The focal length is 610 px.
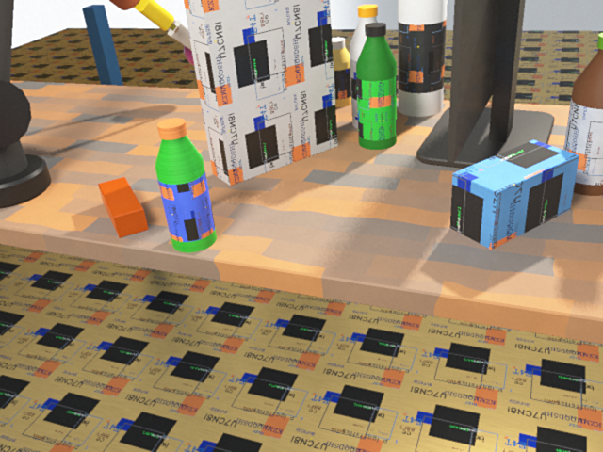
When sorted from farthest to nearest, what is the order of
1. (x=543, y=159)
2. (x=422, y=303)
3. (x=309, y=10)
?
(x=309, y=10), (x=543, y=159), (x=422, y=303)

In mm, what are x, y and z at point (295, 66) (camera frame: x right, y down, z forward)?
(-8, -220, 840)

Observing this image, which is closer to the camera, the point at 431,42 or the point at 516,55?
the point at 516,55

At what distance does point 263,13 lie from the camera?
0.781 metres

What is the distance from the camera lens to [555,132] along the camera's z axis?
922 millimetres

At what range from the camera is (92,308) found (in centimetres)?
215.1

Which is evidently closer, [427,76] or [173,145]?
[173,145]

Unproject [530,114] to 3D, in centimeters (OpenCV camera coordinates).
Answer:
(36.3, -17.6, 96.5)

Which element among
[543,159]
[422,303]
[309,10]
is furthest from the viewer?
[309,10]

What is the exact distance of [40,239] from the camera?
78.5cm

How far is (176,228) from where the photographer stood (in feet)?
2.285

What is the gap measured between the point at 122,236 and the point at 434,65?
0.561 metres

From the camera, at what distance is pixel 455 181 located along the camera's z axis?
0.676 m

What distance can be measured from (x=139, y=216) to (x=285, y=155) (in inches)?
9.52

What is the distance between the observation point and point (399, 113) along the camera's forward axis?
1.042m

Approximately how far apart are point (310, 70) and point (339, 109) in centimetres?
23.1

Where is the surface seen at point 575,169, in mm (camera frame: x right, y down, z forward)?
(312, -64, 695)

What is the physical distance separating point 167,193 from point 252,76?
0.734 feet

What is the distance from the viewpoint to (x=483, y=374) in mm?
1733

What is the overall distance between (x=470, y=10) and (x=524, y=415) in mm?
1264

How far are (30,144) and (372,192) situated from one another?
62.3 centimetres

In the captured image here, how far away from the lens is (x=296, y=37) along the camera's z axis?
82.3cm

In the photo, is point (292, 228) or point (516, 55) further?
point (516, 55)
